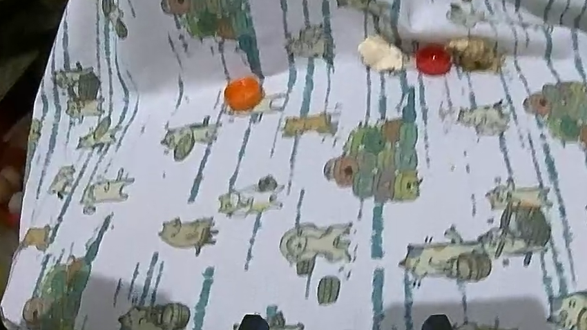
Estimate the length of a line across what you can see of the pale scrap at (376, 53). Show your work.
Real size: about 4.2 cm
Opposite edges: (360, 43), (402, 69)
Size in pixels = sqrt((402 - 360)^2 + (69 - 43)^2) = 49 px
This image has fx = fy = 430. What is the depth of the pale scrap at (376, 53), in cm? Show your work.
Distance = focal length * real size / size in pixels = 430 * 4.2 / 49 = 36.9 cm
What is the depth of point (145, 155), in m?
0.326
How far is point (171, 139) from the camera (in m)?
0.333
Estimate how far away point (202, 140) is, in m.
0.326
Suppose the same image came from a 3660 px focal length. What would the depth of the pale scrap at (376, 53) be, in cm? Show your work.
Distance = focal length * real size / size in pixels = 3660 * 4.2 / 49 = 313.7 cm
